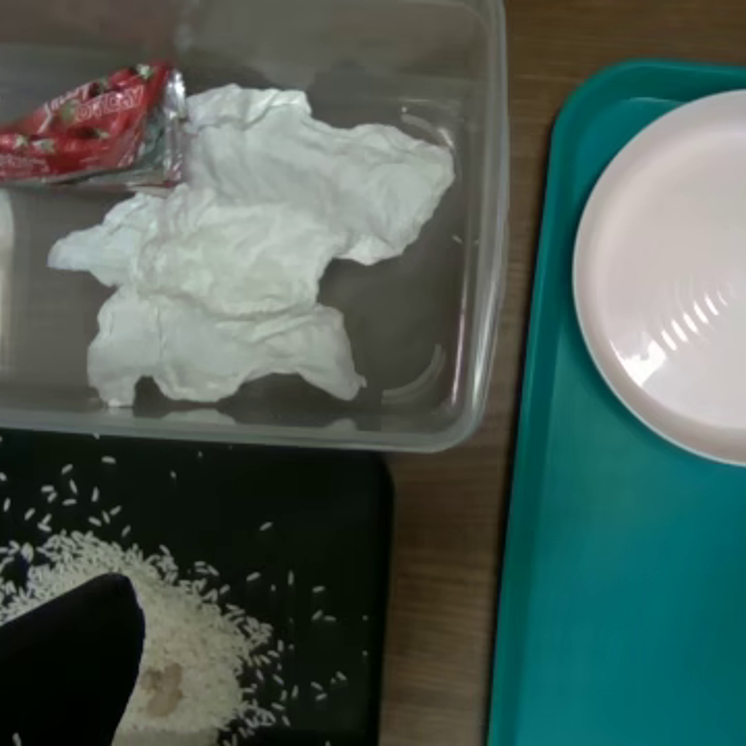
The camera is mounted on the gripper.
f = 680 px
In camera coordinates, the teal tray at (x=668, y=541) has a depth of 14 inches.
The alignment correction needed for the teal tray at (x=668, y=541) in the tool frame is 4 inches right and 6 inches down.
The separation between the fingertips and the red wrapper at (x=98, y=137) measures 13 inches.
